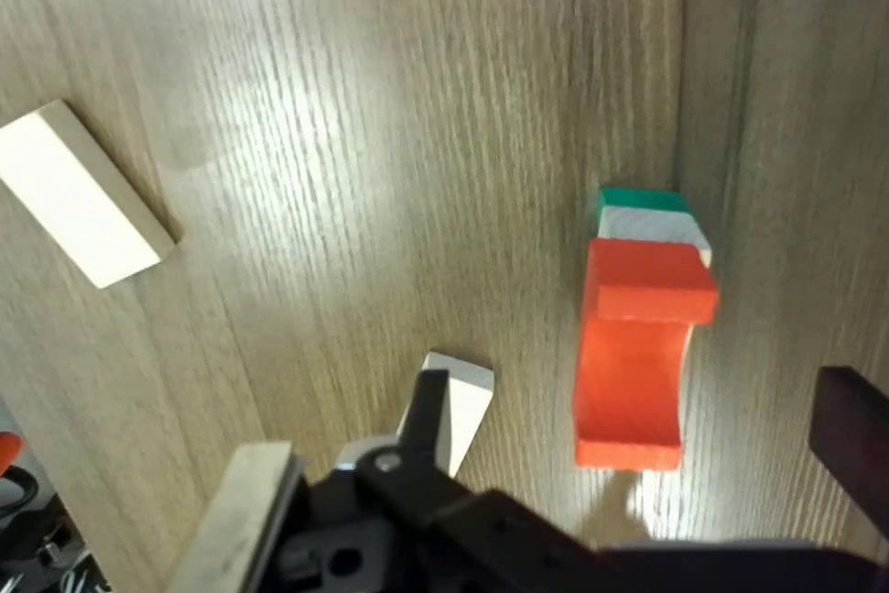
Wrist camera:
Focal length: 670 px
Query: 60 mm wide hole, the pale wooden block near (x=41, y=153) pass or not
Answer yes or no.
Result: yes
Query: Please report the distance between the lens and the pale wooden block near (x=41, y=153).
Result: 0.218 m
